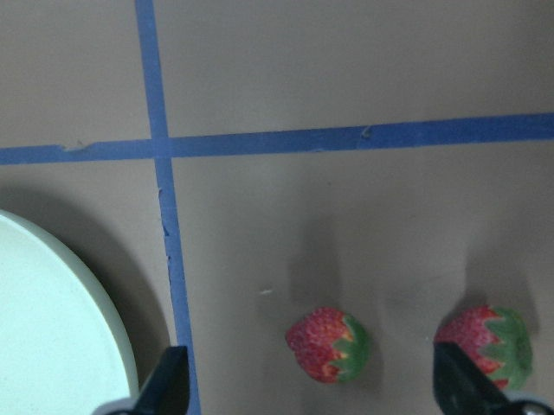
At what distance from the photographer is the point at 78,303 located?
0.224 m

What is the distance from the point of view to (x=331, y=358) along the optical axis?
16.4 cm

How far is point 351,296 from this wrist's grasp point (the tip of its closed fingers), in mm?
36

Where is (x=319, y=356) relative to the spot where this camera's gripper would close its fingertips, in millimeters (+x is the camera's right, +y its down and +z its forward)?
(5, 3, 5)

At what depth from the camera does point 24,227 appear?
20.0cm

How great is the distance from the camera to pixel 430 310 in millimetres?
174

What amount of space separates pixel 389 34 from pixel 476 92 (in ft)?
0.130

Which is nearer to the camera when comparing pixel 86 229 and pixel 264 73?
pixel 264 73

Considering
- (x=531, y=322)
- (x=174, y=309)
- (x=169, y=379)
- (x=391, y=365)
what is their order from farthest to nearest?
(x=174, y=309), (x=391, y=365), (x=531, y=322), (x=169, y=379)

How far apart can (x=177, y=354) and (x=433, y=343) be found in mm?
110

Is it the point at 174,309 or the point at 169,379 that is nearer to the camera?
the point at 169,379

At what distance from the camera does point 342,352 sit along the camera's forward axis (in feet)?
0.539

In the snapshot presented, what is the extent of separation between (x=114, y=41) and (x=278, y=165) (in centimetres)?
10.0

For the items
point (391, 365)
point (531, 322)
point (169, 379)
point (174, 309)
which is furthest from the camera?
point (174, 309)

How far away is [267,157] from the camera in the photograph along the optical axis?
18.1cm

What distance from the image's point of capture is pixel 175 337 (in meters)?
0.219

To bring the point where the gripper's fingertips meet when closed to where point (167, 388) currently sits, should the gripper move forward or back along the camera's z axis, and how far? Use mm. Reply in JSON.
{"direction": "back", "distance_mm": 42}

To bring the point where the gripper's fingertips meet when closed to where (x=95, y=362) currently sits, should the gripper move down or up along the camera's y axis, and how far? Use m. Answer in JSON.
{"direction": "down", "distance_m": 0.031}

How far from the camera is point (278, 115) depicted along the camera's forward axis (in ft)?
0.575

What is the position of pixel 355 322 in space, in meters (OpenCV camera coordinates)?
(0.033, 0.049, 0.174)

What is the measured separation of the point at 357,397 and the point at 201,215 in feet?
0.382

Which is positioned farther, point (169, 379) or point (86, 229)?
point (86, 229)

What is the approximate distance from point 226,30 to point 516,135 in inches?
4.90

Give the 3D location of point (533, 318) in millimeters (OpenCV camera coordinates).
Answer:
(104, 44, 162)

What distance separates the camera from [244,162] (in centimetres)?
18.5

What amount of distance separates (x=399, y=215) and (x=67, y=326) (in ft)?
0.641

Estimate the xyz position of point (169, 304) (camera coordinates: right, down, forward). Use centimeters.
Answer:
(-5.8, 5.1, 21.5)
